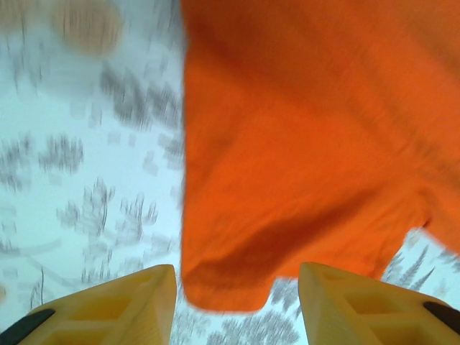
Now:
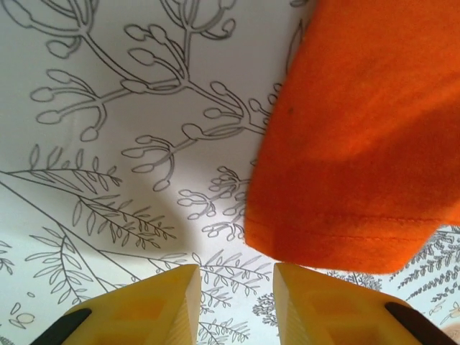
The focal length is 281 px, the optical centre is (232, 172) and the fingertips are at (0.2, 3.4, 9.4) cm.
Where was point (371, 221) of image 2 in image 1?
[235, 289]
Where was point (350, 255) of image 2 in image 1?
[231, 304]
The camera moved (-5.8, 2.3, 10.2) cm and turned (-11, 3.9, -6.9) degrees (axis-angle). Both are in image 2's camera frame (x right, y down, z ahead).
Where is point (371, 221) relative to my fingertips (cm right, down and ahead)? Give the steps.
In image 1: (235, 289)
Lens distortion: small
Without the rotation = (235, 289) rotated by (11, -3.9, 6.9) degrees = (206, 228)
Parallax in x = 206 - 371 = -165 px
Pixels from centre = 206 - 232 = -26 px
Depth = (focal length · move right - pixels from centre · move ahead) / parallax = (281 · (-5.8) - (-26) · 10.2) / (-165) = (-1629.8 - (-265.2)) / (-165) = -1364.6 / (-165) = 8.3 cm
Right of the camera = (x - centre x) · depth / focal length = (371 - 232) · 8.3 / 281 = 4.1 cm
Down from the camera = (y - centre y) · depth / focal length = (221 - 172) · 8.3 / 281 = 1.4 cm
Offset = (right, down, depth) - fingertips = (4.1, 1.4, 8.3) - (0.2, 3.4, 9.4) = (3.9, -2.0, -1.1) cm
Is that point where the fingertips would close? no
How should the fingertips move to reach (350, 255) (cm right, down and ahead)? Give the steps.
In image 1: (231, 304)
Lens distortion: small
Without the rotation = (231, 304) rotated by (11, -3.9, 6.9) degrees = (201, 241)
Parallax in x = 201 - 350 = -149 px
Pixels from centre = 201 - 232 = -31 px
Depth = (focal length · move right - pixels from centre · move ahead) / parallax = (281 · (-5.8) - (-31) · 10.2) / (-149) = (-1629.8 - (-316.2)) / (-149) = -1313.6 / (-149) = 8.8 cm
Right of the camera = (x - centre x) · depth / focal length = (350 - 232) · 8.8 / 281 = 3.7 cm
Down from the camera = (y - centre y) · depth / focal length = (255 - 172) · 8.8 / 281 = 2.6 cm
Offset = (right, down, depth) - fingertips = (3.7, 2.6, 8.8) - (0.2, 3.4, 9.4) = (3.5, -0.8, -0.6) cm
Is that point where the fingertips would close? maybe
